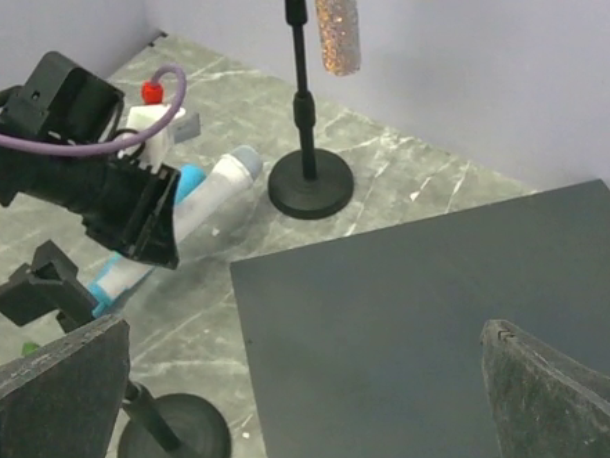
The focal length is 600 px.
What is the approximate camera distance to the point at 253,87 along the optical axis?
904 mm

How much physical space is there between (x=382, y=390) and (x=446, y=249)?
177 mm

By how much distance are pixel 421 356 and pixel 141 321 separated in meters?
0.32

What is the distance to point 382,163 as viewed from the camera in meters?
0.80

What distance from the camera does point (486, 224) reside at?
658mm

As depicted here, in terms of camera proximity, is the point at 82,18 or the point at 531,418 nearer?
the point at 531,418

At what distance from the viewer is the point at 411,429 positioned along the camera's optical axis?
1.725 ft

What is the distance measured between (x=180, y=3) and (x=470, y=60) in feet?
1.57

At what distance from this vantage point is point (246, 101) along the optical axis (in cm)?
88.6

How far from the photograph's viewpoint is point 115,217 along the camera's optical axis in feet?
1.90

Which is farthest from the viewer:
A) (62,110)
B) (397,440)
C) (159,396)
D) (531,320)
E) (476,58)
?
(476,58)

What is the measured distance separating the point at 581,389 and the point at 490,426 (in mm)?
470

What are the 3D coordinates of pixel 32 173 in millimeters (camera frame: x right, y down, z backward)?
(-217, -44, -486)

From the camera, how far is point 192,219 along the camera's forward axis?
0.68 metres

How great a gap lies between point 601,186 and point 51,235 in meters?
0.67

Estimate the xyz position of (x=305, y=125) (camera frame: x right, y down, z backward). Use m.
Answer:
(0.001, -0.117, -0.685)

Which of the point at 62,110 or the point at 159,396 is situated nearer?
the point at 62,110

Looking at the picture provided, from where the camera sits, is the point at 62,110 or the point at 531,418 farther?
the point at 62,110

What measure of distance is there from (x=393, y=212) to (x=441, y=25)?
0.735 feet

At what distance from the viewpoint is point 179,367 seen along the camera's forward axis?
0.64m

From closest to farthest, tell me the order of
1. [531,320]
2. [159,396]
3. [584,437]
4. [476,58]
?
[584,437]
[531,320]
[159,396]
[476,58]

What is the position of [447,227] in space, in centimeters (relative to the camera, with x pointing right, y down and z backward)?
(15.8, -0.1, -66.0)

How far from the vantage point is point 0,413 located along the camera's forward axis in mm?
92
